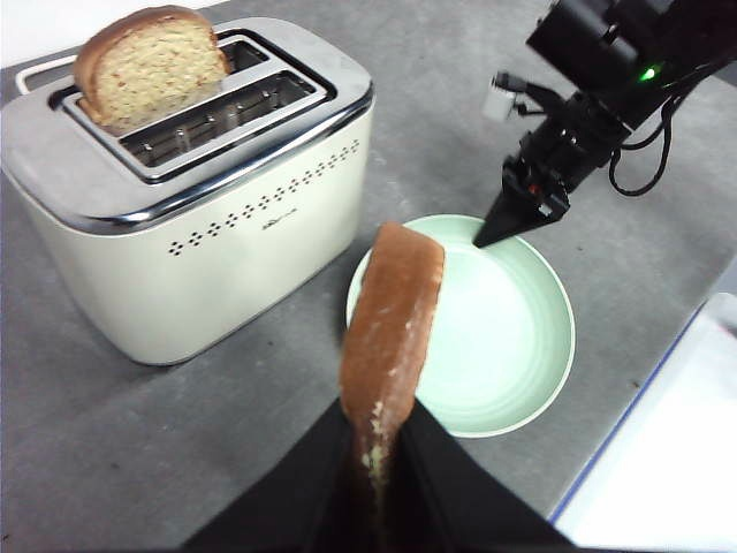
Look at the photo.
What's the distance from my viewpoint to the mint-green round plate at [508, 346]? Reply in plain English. Maybe 488mm.
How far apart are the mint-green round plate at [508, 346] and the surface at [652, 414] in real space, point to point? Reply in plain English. roughly 136mm
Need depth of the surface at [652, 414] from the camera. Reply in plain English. Its depth is about 466mm.
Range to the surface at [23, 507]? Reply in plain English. I'd estimate 362mm.
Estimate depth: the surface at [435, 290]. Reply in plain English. Somewhere near 107mm.
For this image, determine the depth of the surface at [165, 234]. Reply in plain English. Approximately 314mm.
